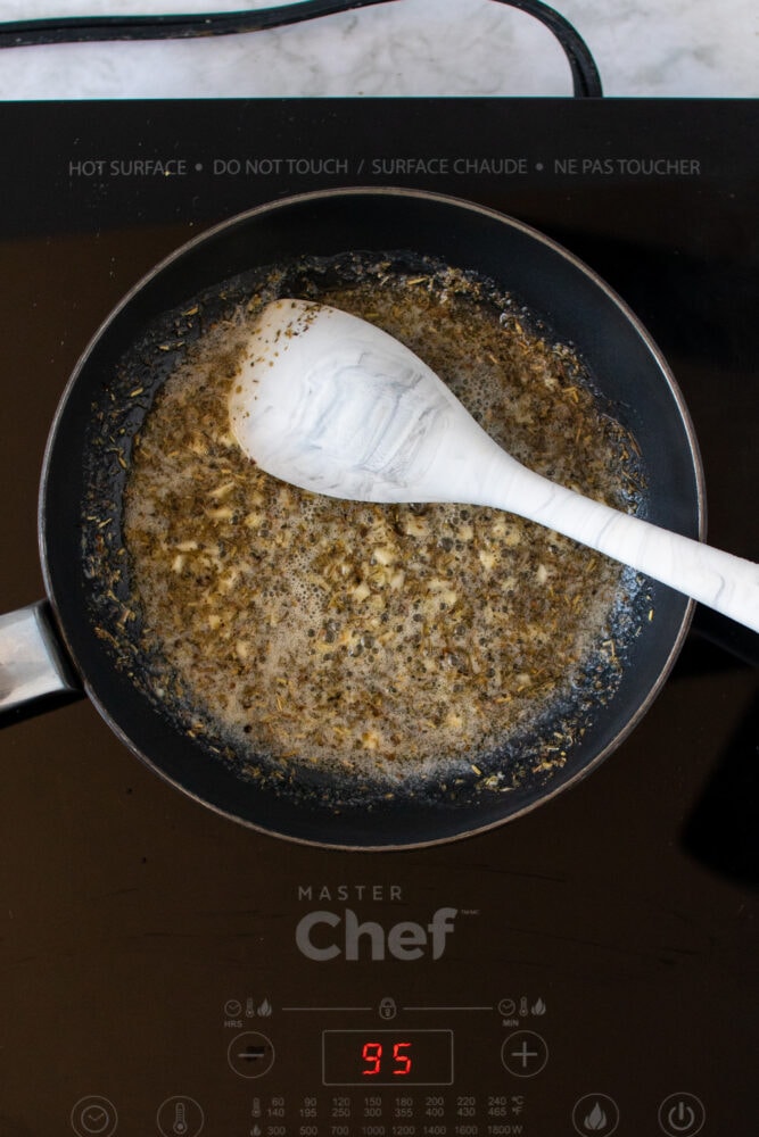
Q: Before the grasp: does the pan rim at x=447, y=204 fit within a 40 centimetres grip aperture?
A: yes
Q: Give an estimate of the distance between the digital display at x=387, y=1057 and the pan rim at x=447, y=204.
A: Estimated: 27.1 centimetres.
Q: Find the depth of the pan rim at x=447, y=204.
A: I'd say 44.0 centimetres.
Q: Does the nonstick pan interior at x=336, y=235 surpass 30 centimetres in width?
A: no
